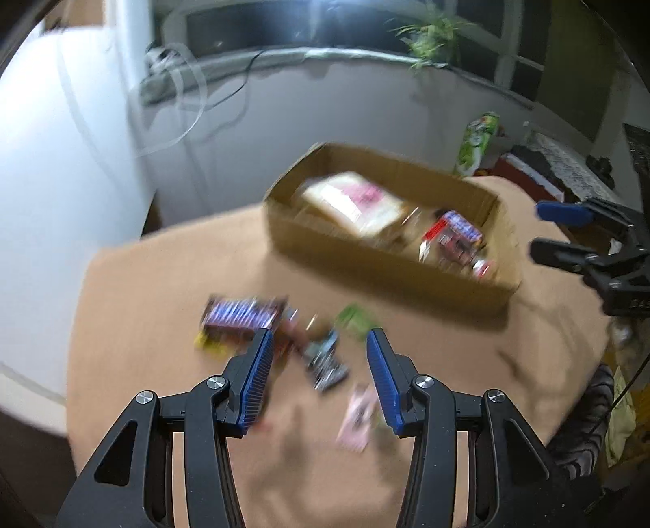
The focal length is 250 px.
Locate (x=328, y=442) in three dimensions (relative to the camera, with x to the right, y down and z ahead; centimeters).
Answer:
(0.5, 12.8, 15.4)

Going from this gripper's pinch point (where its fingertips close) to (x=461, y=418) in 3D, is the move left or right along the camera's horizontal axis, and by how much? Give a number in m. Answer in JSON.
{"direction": "right", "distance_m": 0.044}

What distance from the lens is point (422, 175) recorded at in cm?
29.6

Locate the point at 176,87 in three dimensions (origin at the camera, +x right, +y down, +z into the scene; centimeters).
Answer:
(-34.5, -43.6, 40.0)

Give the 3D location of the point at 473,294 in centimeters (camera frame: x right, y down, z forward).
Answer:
(13.3, 2.2, 18.8)

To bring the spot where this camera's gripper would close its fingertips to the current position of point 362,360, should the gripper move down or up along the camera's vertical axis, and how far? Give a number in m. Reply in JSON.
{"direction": "down", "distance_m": 0.041}

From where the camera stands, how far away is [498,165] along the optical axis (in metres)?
0.666

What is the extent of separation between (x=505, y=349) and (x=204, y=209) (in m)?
0.805

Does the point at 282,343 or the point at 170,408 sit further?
the point at 282,343

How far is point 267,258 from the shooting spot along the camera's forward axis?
0.864 ft

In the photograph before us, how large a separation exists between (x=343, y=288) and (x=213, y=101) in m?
0.577

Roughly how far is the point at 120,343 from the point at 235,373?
21.0 cm

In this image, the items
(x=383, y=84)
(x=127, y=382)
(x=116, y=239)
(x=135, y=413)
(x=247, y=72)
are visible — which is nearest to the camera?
(x=135, y=413)

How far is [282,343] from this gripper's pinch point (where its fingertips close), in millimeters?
74

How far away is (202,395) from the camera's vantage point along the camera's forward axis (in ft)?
0.219

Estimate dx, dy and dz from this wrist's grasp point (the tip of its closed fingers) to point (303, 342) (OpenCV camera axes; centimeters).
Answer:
(-1.4, 2.2, 5.9)

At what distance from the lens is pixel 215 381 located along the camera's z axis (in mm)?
74

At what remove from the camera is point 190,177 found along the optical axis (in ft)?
2.025

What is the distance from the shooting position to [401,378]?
77mm

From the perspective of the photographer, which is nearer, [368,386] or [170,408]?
[170,408]

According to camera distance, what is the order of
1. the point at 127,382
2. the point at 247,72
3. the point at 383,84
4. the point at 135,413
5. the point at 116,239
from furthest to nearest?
the point at 383,84 → the point at 247,72 → the point at 116,239 → the point at 127,382 → the point at 135,413

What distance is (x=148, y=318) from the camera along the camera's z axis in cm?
21.0

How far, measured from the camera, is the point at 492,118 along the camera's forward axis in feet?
2.141

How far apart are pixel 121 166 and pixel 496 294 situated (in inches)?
26.43

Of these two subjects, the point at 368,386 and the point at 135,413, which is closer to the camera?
the point at 135,413

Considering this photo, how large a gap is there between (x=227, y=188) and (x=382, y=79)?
22.16 inches

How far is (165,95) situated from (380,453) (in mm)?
744
